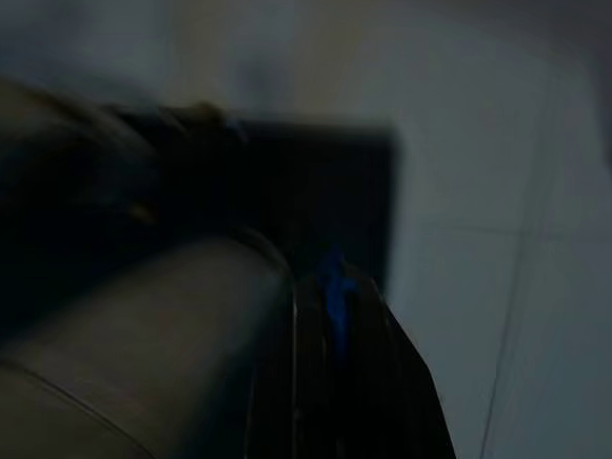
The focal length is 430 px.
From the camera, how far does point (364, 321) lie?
7.9 cm

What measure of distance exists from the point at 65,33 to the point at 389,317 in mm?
905

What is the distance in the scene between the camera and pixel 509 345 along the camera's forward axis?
69.1 centimetres

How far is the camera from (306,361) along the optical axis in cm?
7.3

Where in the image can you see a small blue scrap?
[332,284]

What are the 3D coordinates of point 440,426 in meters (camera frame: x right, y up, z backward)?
(0.021, -0.030, -0.067)

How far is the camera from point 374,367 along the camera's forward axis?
7.1cm

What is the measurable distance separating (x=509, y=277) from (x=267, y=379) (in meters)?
0.706

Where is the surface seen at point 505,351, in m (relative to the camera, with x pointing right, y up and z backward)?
(0.317, -0.194, -0.691)

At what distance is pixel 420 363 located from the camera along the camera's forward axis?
7.5 cm

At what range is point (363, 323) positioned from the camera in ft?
0.258

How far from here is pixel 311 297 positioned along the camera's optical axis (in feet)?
0.280

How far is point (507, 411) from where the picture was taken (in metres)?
0.693
